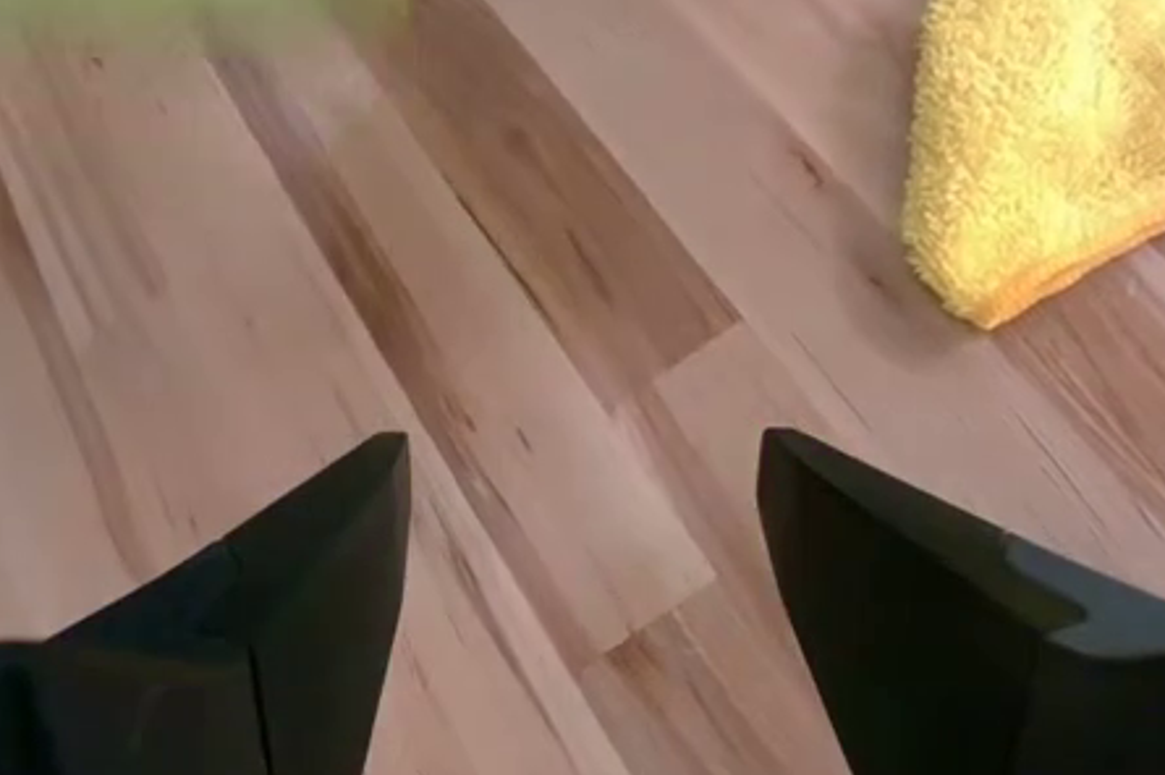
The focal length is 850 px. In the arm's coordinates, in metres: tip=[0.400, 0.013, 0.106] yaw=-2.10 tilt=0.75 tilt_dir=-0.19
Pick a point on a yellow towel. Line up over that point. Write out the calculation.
Yellow towel: pixel (1129, 69)
Spot straight below the gripper: (689, 542)
Offset right in the image ≈ 0.113 m
Offset up in the image ≈ 0.108 m
Image right, in the arm's axes = (cos(yaw), sin(yaw)) = (cos(-2.10), sin(-2.10)) = (-0.505, -0.863)
Image up, in the arm's axes = (-sin(yaw), cos(yaw)) = (0.863, -0.505)
Move = offset right * image right + offset up * image up = 0.113 * (-0.505, -0.863) + 0.108 * (0.863, -0.505) = (0.036, -0.152) m
Target = tip + move = (0.400, 0.013) + (0.036, -0.152) = (0.436, -0.139) m
Length of the move = sqrt(0.036^2 + (-0.152)^2) = 0.156 m
Already lined up (within 0.02 m)? 0.156 >= 0.02, so no
